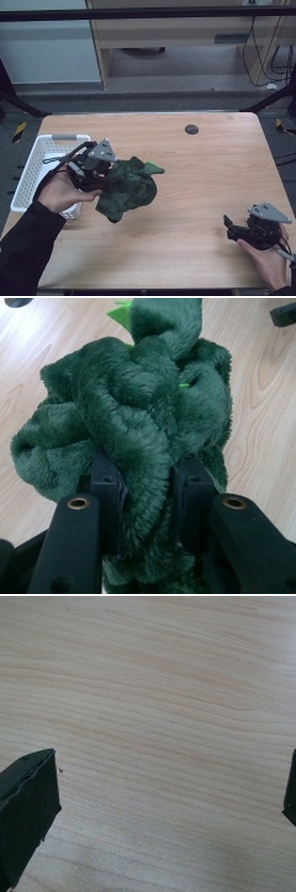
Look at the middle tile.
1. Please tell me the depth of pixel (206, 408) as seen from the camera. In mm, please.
85
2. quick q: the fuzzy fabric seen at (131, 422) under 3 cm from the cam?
No
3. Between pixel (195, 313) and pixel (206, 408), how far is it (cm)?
3.8
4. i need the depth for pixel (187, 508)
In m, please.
0.080
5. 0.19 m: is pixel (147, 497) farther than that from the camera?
No
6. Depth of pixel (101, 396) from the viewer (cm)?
8.2
